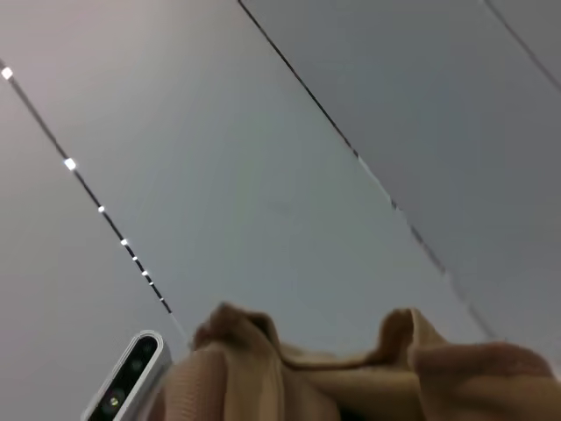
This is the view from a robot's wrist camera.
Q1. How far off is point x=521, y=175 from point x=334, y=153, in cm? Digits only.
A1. 33.1

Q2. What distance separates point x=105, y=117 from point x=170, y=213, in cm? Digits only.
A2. 19.0

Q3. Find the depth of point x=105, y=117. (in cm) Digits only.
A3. 84.3

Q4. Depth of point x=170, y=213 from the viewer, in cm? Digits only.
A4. 81.0

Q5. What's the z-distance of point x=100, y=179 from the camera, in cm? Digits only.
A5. 81.3

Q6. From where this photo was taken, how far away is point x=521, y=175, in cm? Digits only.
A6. 59.9

